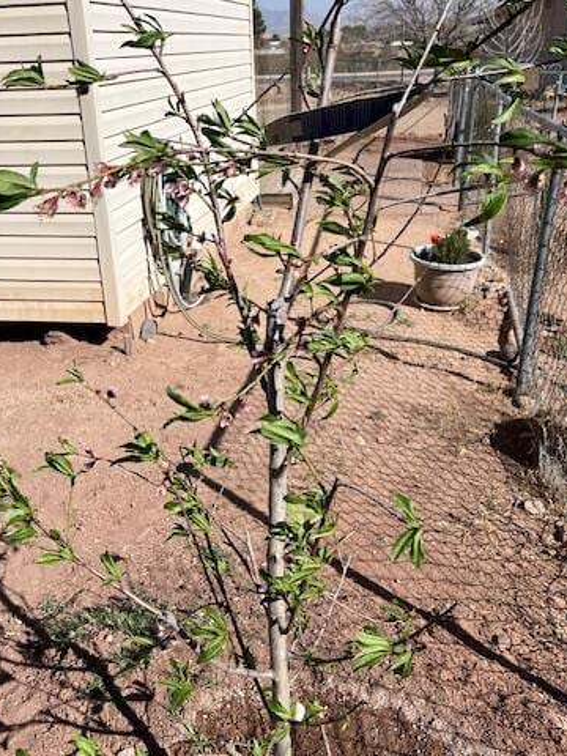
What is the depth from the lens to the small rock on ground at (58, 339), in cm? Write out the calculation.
Edge pixels: (41, 343), (75, 340)
Actual size parallel to the image plane ≈ 25.8 cm
Apparent size = √((75 - 41)² + (343 - 340)²) = 34 px
Focal length ≈ 740 px
Distance = focal length × actual size / apparent size = 740 × 25.8 / 34 = 561.5 cm
